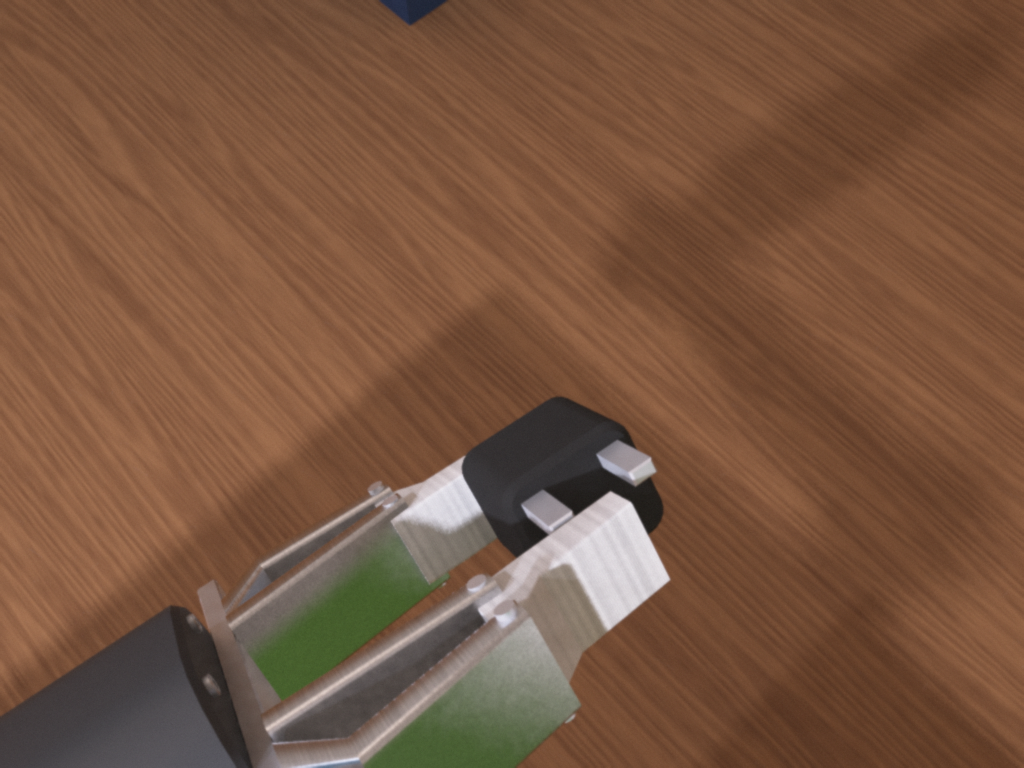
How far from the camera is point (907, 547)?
1212 millimetres

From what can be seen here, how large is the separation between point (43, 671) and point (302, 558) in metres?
1.050

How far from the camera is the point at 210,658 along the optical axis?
0.762 feet

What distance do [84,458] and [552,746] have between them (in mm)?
685

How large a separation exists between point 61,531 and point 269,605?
111.1 cm

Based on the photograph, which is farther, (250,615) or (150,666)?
(250,615)

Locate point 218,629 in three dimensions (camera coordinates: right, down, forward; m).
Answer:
(-0.075, 0.062, 0.256)

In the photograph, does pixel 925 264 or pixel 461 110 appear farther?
pixel 461 110

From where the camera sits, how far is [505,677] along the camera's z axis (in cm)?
19.1

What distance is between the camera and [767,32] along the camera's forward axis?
5.202 feet

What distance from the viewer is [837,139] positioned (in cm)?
148.9

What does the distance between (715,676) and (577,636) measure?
1.002 m

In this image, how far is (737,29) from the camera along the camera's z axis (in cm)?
158.9

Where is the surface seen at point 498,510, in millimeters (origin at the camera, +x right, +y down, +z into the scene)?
(-3, 31, 244)

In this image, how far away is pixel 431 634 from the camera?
204 mm

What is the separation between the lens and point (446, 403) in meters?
1.307

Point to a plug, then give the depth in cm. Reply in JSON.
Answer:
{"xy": [557, 470], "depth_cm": 23.9}
